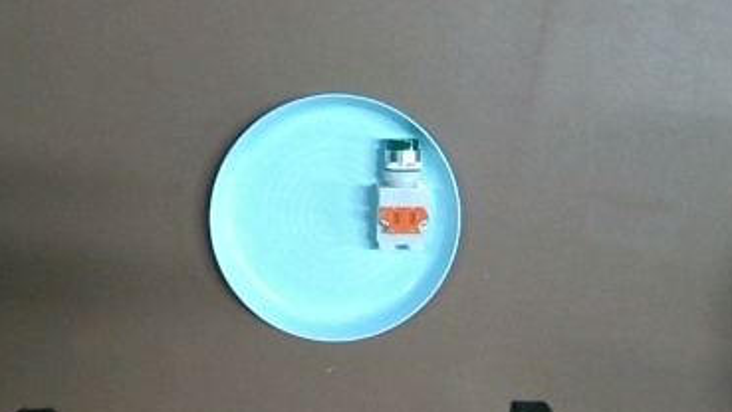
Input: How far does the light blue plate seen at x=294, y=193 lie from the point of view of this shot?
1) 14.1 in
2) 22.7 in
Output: 2) 22.7 in
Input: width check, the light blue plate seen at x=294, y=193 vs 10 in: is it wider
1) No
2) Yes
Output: 1) No
